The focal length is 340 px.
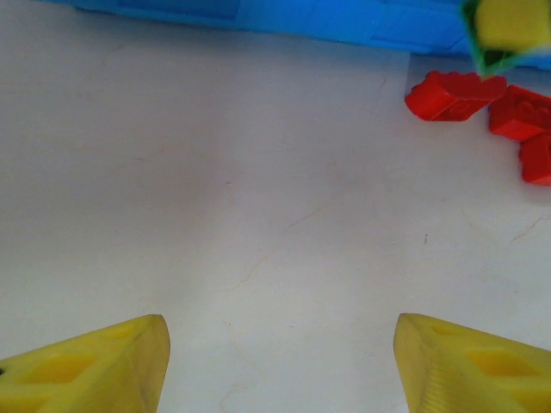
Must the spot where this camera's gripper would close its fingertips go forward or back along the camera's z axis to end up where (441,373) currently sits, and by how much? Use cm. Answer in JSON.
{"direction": "back", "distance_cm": 2.5}

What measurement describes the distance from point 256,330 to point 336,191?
0.10 m

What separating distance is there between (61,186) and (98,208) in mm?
23

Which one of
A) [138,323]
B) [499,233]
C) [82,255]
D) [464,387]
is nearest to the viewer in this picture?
[464,387]

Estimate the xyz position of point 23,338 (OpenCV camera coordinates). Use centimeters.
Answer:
(-11.9, 6.2, 15.8)

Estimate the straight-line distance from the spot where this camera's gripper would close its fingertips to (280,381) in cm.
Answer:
10.5

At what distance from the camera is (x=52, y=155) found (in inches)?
7.17

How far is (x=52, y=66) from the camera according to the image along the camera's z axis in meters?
0.20

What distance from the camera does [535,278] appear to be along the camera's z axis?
238mm

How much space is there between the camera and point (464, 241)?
23.2cm

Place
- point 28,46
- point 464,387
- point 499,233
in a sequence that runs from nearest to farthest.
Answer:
point 464,387
point 28,46
point 499,233

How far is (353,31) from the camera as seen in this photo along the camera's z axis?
216 mm

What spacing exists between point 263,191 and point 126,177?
0.256 ft

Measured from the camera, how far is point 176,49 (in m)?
0.22

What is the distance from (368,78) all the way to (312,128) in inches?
2.54

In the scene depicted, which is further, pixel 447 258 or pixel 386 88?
pixel 386 88

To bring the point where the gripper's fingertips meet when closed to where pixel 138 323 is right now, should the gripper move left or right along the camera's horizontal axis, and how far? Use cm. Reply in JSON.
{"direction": "left", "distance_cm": 3.6}

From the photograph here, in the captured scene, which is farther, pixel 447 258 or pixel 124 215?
pixel 447 258

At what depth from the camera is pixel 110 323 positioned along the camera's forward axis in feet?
0.55

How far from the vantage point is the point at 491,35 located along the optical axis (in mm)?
138

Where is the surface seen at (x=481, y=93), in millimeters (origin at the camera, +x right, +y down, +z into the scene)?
(141, -77, 230)

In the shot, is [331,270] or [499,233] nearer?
[331,270]

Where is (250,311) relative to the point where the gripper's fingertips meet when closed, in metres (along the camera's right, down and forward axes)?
(-0.015, 0.023, 0.092)

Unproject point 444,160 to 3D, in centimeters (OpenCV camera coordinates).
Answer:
(12.3, -3.3, 24.6)

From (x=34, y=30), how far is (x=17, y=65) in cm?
2.5

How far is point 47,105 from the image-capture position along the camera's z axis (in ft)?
0.62

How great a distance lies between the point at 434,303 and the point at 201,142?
0.582ft
